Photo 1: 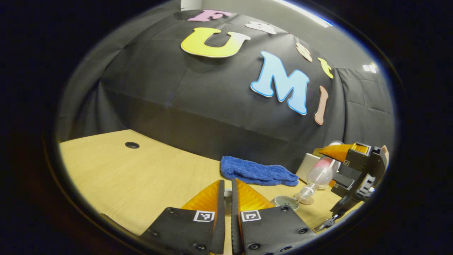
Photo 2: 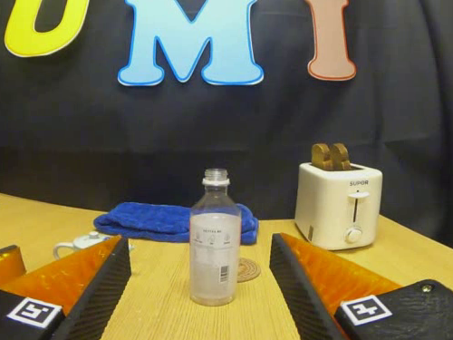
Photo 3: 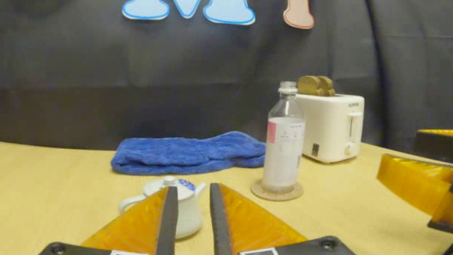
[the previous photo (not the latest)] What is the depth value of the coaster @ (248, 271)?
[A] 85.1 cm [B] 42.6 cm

B

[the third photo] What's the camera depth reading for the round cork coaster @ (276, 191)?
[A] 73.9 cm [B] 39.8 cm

B

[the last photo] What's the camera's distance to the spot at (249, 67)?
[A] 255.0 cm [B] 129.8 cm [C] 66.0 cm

C

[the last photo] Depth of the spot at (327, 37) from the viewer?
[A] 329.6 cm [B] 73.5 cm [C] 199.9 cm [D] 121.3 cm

B

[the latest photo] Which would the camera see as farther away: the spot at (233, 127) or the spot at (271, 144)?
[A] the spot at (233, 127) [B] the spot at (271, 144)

A

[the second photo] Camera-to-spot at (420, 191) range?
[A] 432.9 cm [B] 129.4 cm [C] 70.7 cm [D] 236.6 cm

C

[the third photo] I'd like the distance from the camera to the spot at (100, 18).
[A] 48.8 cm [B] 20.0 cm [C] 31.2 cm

A

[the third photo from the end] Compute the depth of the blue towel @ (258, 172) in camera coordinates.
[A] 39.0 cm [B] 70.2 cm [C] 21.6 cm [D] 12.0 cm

A

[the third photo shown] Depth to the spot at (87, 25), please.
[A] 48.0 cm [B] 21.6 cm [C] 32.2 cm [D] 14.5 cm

A

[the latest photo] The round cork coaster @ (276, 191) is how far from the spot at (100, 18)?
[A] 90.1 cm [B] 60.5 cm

B

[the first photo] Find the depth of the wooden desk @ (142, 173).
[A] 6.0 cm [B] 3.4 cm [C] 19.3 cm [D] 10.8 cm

C

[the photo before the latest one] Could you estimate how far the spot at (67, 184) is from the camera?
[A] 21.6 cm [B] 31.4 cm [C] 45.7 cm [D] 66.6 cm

D

